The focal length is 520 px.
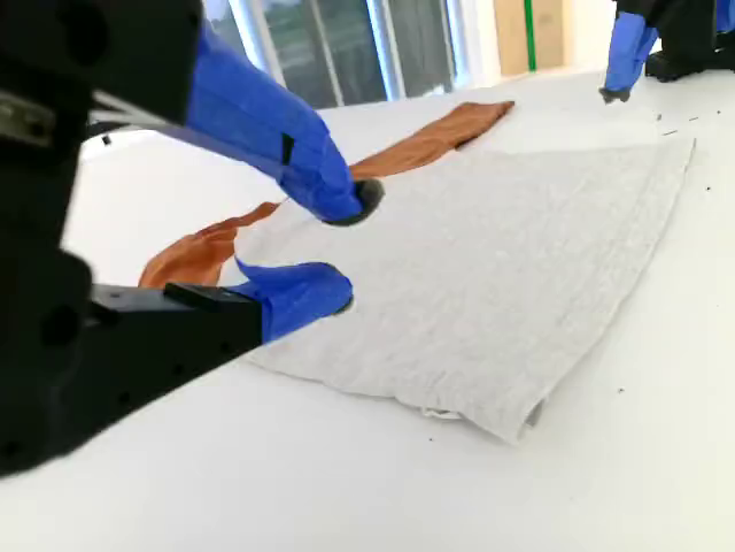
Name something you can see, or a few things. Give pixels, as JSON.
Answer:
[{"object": "shirt", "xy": [504, 263]}]

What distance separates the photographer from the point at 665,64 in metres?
0.460

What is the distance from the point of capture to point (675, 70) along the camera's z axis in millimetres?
456

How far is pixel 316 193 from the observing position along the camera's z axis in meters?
0.110
